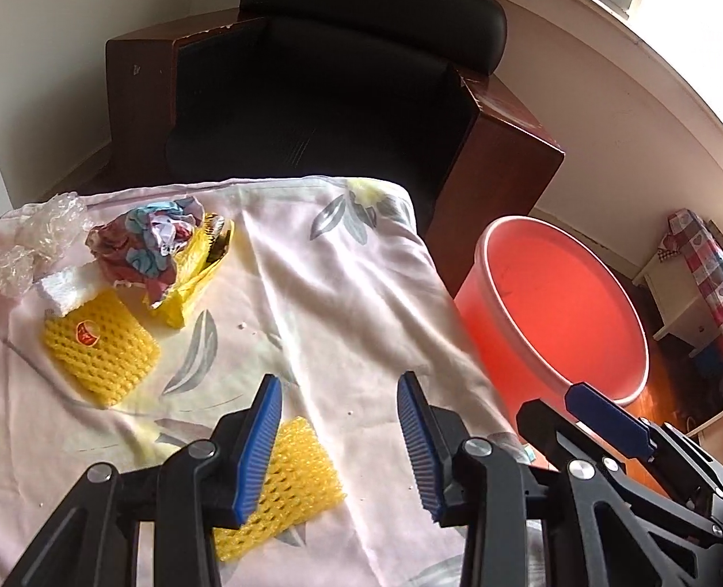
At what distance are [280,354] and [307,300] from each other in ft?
0.157

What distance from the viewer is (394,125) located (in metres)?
0.823

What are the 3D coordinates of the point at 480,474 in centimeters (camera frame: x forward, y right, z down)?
(6.9, 2.7, 4.0)

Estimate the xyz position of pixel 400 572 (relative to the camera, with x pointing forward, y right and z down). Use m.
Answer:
(0.151, 0.024, 0.154)

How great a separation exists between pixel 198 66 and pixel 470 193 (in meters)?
0.603

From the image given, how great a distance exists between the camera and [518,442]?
213 millimetres

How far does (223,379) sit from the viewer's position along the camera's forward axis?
201mm

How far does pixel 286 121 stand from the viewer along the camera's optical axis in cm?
69.0

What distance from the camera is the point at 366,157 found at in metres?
0.671

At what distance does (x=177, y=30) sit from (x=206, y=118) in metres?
0.219

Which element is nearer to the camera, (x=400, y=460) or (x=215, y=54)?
(x=400, y=460)

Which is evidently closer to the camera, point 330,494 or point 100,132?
point 330,494

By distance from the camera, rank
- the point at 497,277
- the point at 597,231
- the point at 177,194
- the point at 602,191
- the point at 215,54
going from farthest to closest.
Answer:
the point at 597,231 → the point at 602,191 → the point at 215,54 → the point at 497,277 → the point at 177,194

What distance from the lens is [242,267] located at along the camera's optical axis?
10.02 inches

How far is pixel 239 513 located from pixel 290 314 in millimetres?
186

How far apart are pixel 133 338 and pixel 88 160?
1.121 meters

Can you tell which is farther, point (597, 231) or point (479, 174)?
point (597, 231)

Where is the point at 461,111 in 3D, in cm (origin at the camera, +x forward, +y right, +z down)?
(59.4, 19.4, -34.3)

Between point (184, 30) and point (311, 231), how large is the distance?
60.6 cm

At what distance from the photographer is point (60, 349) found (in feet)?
0.523

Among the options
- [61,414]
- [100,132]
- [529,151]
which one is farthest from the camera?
[100,132]

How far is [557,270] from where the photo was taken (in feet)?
1.273

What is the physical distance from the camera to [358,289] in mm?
263
